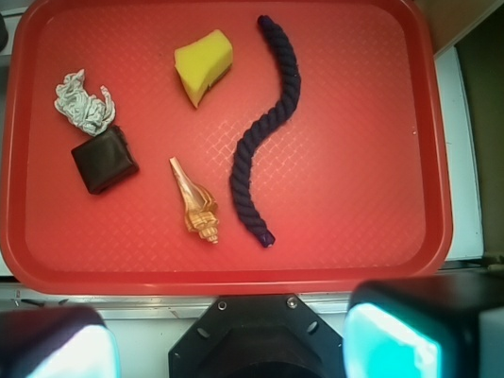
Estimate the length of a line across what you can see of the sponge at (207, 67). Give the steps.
True size: about 5.2 cm
Opposite edges: (181, 80), (232, 55)
Apparent size = sqrt((232 - 181)^2 + (80 - 55)^2) = 57 px
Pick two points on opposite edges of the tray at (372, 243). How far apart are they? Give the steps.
True size: about 40.9 cm
Opposite edges: (4, 136), (443, 136)
Apparent size = 443 - 4 = 439 px
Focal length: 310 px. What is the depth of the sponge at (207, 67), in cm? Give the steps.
Depth = focal length * true size / apparent size = 310 * 5.2 / 57 = 28.3 cm
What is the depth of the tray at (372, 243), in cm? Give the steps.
Depth = focal length * true size / apparent size = 310 * 40.9 / 439 = 28.9 cm
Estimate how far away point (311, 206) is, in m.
0.287
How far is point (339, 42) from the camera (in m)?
0.305
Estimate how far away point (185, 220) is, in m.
0.280
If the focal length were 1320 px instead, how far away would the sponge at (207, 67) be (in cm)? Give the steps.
Depth = focal length * true size / apparent size = 1320 * 5.2 / 57 = 120.4 cm
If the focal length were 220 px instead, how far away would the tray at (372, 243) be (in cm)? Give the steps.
Depth = focal length * true size / apparent size = 220 * 40.9 / 439 = 20.5 cm
